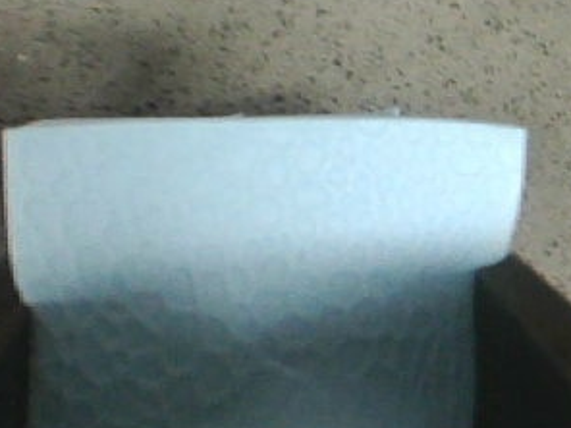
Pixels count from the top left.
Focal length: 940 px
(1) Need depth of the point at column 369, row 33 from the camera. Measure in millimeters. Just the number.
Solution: 289
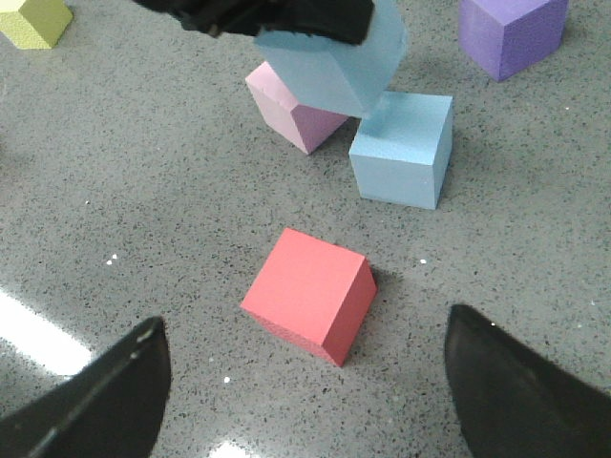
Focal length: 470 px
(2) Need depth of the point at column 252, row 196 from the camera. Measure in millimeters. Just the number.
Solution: 416
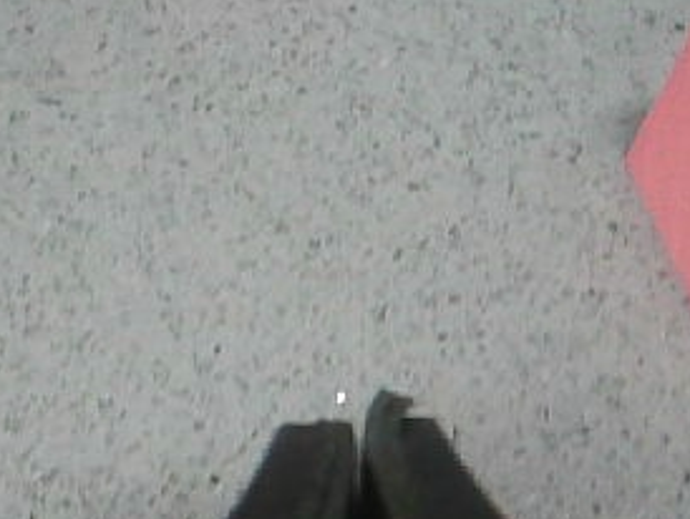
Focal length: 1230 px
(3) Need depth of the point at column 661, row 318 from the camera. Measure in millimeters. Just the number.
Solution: 312
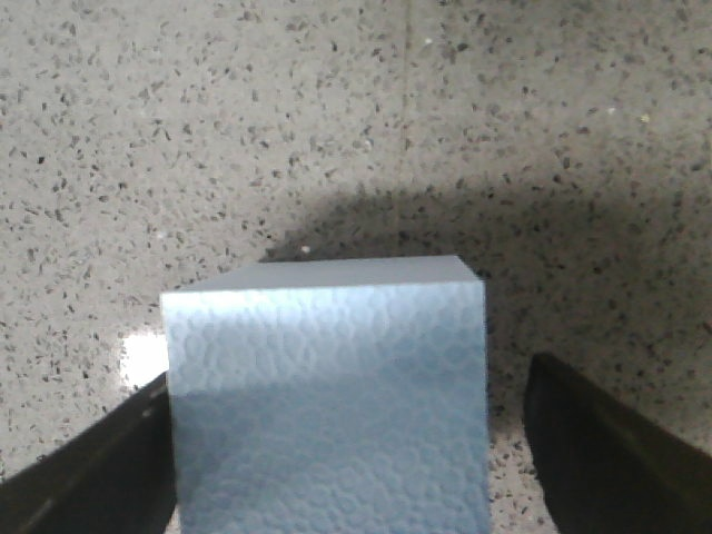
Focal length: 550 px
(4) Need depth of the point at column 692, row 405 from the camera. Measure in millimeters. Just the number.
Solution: 154
